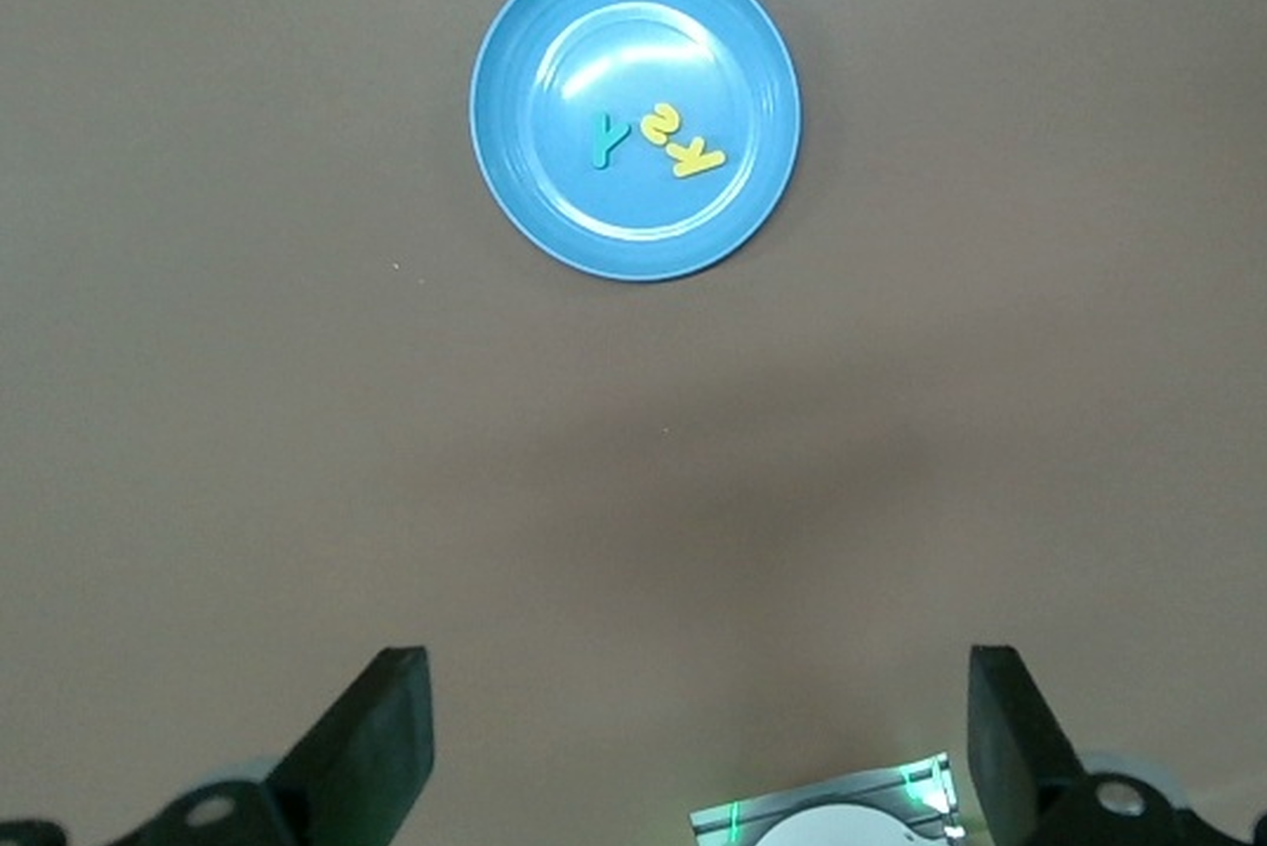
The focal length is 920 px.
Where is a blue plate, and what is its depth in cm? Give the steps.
Position in the image: (637, 100)
Opposite edges: (472, 113), (799, 113)
Size in the image = 799 - 472 = 327 px
True size ~ 19.7 cm
Distance = focal length * true size / size in the image = 920 * 19.7 / 327 = 55.4 cm
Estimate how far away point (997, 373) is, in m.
0.614
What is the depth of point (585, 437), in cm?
60.7
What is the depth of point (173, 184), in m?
0.564
